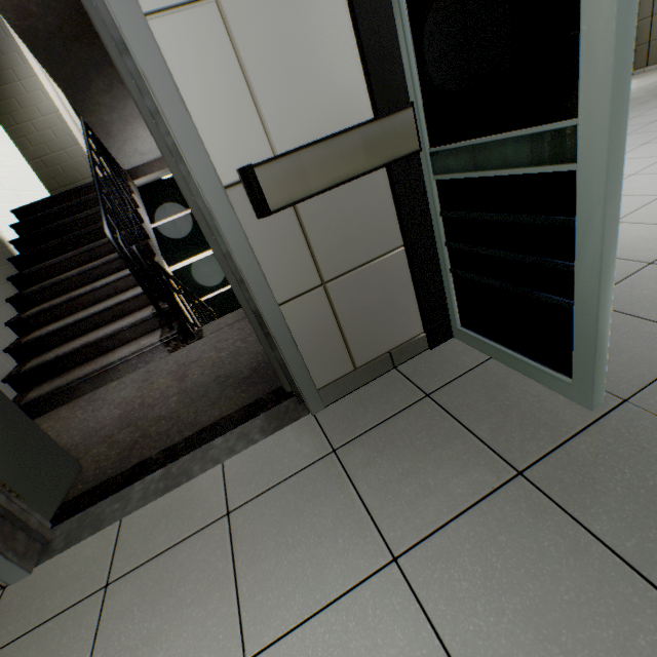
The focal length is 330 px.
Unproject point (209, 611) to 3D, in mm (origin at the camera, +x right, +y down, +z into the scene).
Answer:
(-383, 915, 1062)

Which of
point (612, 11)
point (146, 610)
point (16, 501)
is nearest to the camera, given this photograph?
point (612, 11)

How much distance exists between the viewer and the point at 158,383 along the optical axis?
2.58 metres

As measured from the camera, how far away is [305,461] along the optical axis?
1448 mm

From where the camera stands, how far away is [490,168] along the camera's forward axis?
3.73 feet

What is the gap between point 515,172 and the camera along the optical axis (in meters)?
1.06

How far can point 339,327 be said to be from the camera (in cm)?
159

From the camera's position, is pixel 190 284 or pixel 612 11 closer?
pixel 612 11

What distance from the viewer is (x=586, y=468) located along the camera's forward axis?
105 centimetres

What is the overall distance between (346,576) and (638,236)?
256 cm

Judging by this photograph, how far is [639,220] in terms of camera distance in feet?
7.36

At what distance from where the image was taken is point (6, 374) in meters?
2.94

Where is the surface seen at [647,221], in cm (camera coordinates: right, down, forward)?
(213, -72, 220)

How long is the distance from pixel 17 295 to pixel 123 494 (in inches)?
120

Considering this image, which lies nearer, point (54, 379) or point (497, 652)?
point (497, 652)

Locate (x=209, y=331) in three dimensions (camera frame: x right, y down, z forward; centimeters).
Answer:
(-114, 2, 317)

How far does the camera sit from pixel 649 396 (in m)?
1.18

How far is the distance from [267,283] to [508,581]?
1.23m

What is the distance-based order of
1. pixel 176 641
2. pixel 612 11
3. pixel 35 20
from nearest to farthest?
pixel 612 11 < pixel 176 641 < pixel 35 20

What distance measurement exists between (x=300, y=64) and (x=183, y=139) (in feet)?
1.61

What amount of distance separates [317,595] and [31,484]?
1.58 meters

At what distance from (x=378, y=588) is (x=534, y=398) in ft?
3.00

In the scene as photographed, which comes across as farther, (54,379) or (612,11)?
(54,379)
